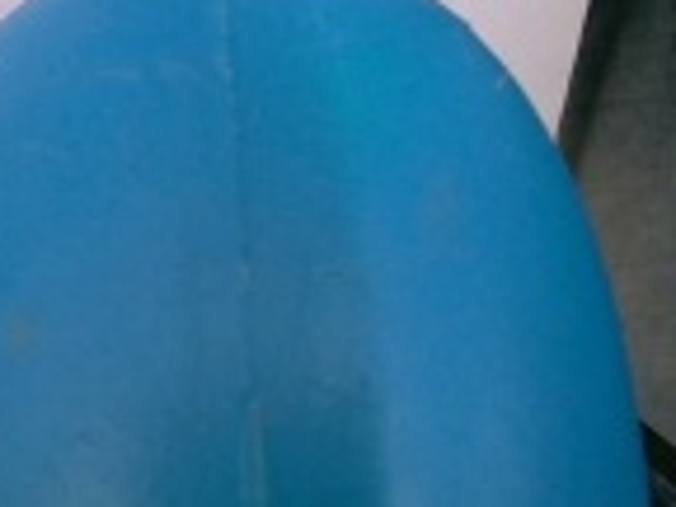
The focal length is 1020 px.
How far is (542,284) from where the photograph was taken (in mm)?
81

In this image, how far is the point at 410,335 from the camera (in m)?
0.074

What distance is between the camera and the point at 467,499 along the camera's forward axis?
7.1 centimetres

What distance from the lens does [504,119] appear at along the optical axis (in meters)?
0.088

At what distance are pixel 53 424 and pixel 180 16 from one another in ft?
0.118

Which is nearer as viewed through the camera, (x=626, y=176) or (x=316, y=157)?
(x=316, y=157)

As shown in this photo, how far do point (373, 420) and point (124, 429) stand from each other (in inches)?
0.67

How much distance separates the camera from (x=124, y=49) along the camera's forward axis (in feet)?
0.267

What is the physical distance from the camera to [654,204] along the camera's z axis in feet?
1.434

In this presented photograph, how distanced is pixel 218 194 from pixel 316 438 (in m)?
0.019

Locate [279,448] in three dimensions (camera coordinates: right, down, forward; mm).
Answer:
(-4, 13, 68)

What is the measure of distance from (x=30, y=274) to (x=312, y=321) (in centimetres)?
2.0

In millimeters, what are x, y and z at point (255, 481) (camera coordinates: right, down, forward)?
(-5, 15, 67)

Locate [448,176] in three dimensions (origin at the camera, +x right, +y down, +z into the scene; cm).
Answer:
(0.8, -0.6, 8.1)

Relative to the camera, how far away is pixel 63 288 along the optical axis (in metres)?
0.070

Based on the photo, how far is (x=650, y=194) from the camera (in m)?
0.438

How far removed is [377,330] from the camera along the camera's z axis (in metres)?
0.073

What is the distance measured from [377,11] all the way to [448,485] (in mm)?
40

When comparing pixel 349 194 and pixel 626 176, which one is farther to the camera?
pixel 626 176

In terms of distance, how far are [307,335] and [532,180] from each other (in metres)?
0.025
